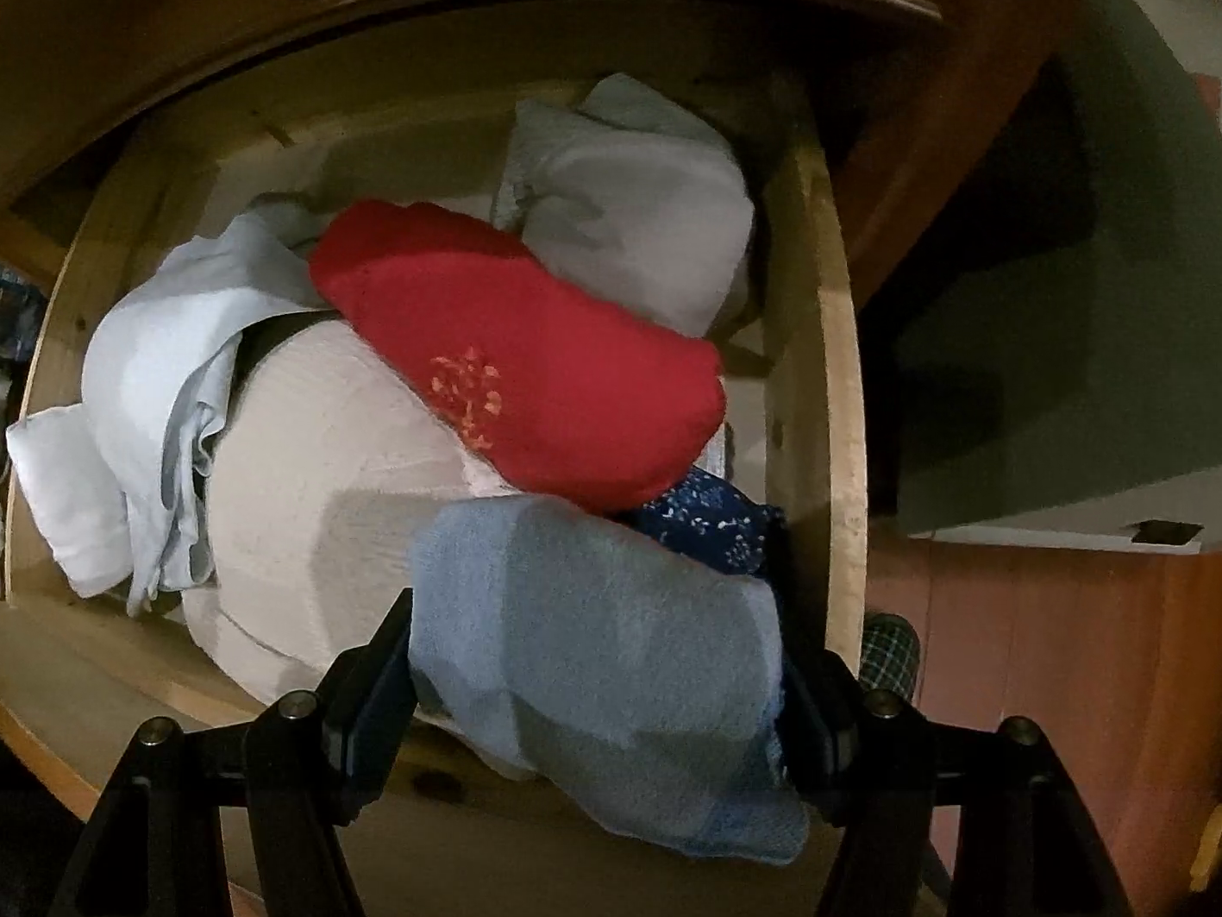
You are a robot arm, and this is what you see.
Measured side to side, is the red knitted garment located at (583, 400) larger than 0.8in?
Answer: yes
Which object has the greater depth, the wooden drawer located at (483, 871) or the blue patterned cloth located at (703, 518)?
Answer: the blue patterned cloth
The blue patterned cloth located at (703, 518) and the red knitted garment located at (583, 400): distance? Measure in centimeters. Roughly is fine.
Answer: 5cm
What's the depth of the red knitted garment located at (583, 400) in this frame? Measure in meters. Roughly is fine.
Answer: 0.12m
